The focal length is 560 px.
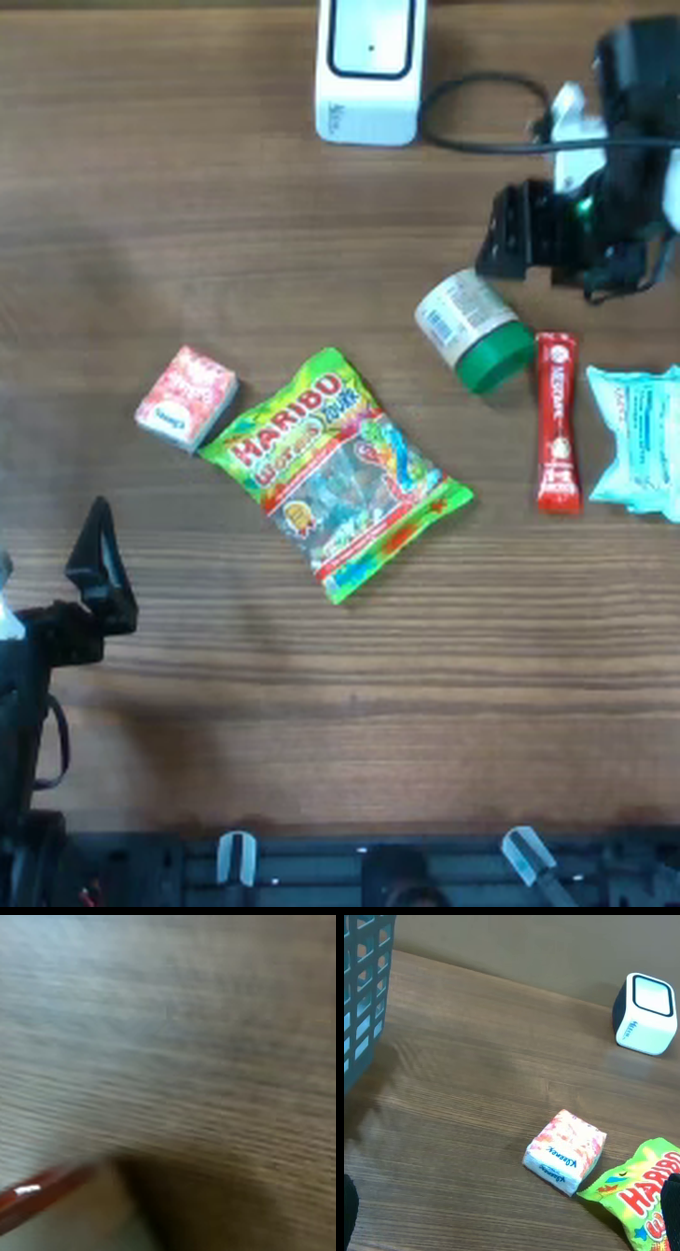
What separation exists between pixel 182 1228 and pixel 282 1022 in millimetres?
64

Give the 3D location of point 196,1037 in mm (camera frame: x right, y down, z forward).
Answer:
(7, -11, 143)

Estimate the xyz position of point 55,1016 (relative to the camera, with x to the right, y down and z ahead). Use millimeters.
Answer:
(-32, -18, 157)

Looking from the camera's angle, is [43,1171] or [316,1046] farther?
[43,1171]

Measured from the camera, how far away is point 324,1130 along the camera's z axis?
135 mm

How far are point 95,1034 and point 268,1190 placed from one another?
6.3 centimetres

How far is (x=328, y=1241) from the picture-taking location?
0.140 metres

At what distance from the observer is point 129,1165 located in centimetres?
15.8

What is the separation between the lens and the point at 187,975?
0.140 metres

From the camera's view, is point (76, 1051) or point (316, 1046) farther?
point (76, 1051)

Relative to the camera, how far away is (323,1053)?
0.433 ft

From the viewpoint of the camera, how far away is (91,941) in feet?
0.487

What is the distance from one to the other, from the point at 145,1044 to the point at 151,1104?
0.016 metres

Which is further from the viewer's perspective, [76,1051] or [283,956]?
[76,1051]

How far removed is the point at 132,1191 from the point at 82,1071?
3.7cm

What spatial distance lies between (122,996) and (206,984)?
0.023m

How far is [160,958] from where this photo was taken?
142 millimetres

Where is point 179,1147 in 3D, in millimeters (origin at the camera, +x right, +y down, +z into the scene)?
(3, 18, 151)

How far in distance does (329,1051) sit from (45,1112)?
84mm

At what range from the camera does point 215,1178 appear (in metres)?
0.149

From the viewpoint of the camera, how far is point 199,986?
5.50 inches
